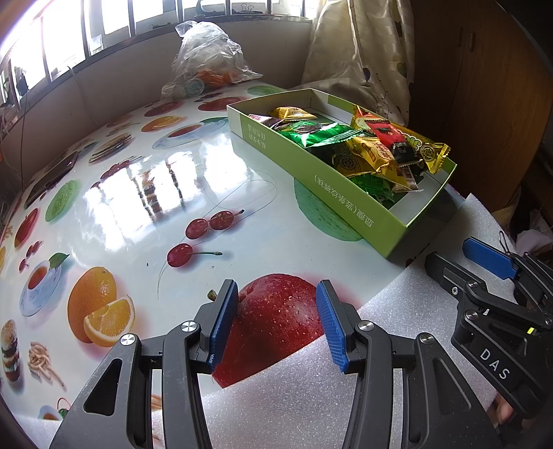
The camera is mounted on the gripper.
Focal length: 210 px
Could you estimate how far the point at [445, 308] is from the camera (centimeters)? about 10.5 centimeters
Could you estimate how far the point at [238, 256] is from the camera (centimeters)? about 14.1 centimeters
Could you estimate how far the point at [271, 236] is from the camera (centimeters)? about 15.1 centimeters
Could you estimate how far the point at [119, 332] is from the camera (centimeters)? about 10.3 centimeters
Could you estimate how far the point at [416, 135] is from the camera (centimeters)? about 17.1 centimeters
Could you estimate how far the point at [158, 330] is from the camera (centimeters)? about 10.8 centimeters
